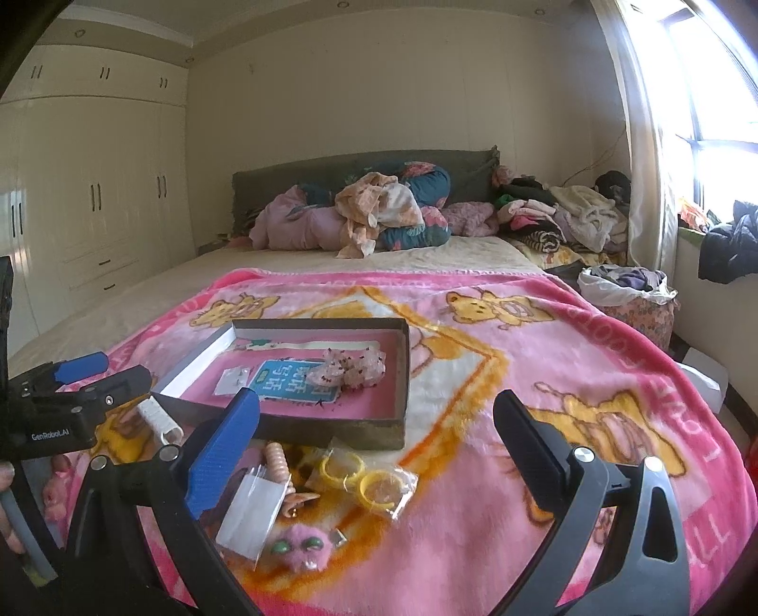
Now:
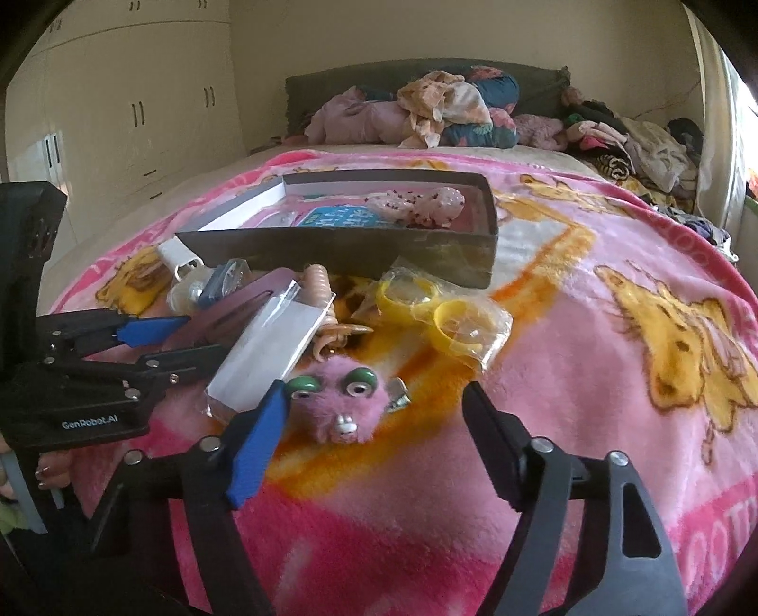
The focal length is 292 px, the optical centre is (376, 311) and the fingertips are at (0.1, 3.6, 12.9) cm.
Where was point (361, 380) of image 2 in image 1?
[314, 544]
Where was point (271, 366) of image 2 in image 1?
[258, 528]
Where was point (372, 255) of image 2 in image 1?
[314, 433]
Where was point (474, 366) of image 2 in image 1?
[389, 518]
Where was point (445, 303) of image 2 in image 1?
[367, 476]
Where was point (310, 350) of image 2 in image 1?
[280, 513]
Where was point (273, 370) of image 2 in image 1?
[260, 531]
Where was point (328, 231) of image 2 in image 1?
[279, 414]
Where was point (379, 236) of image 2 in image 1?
[318, 421]
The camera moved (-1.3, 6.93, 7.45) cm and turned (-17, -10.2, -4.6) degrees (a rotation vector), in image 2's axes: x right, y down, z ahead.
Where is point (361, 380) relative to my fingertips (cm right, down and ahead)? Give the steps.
Same point in image 1: (314, 544)
Lens distortion: too large to triangulate
Estimated depth ≈ 10.6 cm
Right of the camera = (x − centre x) × depth ÷ focal length = (361 − 376) × 10.6 ÷ 292 = -0.5 cm
Down from the camera = (y − centre y) × depth ÷ focal length = (380 − 311) × 10.6 ÷ 292 = 2.5 cm
Offset = (right, down, depth) − fingertips = (-0.5, 2.5, 10.6) − (0.1, 3.6, 12.9) = (-0.6, -1.1, -2.3) cm
Between the fingers? maybe
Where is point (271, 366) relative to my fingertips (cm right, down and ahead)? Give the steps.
Same point in image 1: (258, 528)
Lens distortion: too large to triangulate
Estimated depth ≈ 13.1 cm
Right of the camera ≈ -5.0 cm
Down from the camera ≈ 2.6 cm
Offset = (right, down, depth) − fingertips = (-5.0, 2.6, 13.1) − (0.1, 3.6, 12.9) = (-5.1, -1.0, 0.2) cm
Between the fingers? no
